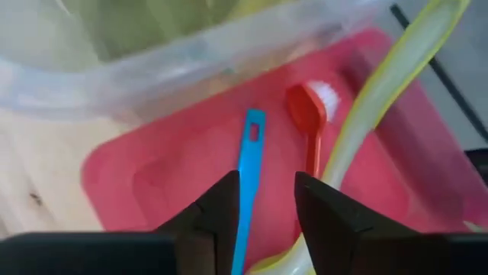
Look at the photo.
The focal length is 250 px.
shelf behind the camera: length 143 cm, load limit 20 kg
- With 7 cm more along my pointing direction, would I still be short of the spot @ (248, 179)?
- yes
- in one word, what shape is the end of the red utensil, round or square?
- round
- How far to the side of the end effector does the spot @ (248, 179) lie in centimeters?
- 0.6 cm left
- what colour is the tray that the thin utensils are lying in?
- the tray is pink.
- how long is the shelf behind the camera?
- 143 cm
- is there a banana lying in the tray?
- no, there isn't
